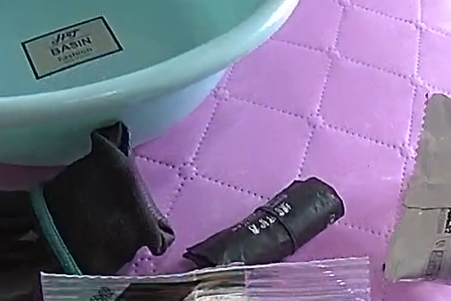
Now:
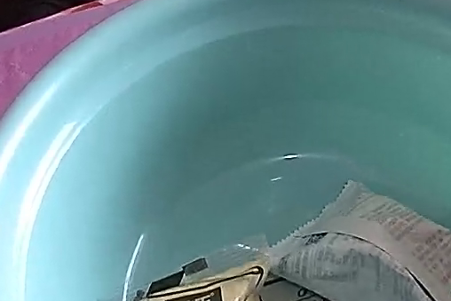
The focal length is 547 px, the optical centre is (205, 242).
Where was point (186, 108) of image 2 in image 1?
out of view
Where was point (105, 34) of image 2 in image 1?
out of view
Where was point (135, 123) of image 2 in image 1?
out of view
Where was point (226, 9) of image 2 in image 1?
out of view
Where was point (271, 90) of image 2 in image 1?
out of view
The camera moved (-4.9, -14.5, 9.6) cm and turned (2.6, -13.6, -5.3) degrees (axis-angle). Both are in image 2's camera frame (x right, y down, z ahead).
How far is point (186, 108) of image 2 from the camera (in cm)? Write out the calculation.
Match in image 1: out of view, so can't triangulate
Estimated depth ≈ 25.7 cm
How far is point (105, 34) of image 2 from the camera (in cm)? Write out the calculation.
Match in image 1: out of view, so can't triangulate
Estimated depth ≈ 22.3 cm
